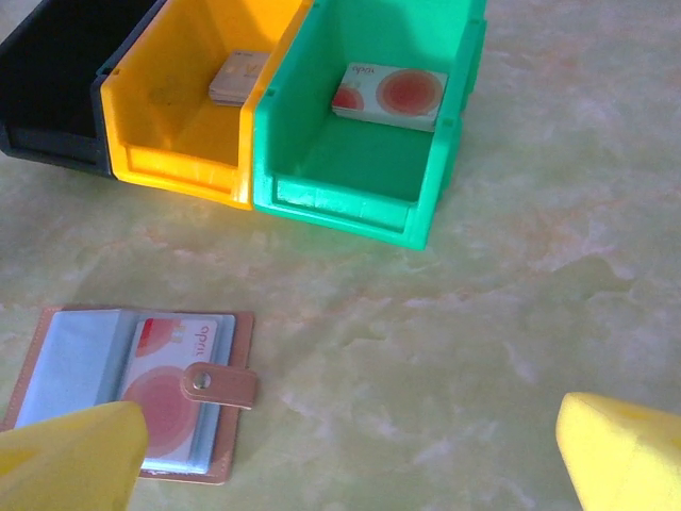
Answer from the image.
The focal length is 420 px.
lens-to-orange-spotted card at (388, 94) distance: 338 mm
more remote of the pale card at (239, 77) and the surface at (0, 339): the pale card at (239, 77)
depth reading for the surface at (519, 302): 264 mm
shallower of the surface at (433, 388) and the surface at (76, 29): the surface at (433, 388)
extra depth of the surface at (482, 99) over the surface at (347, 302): 63 mm
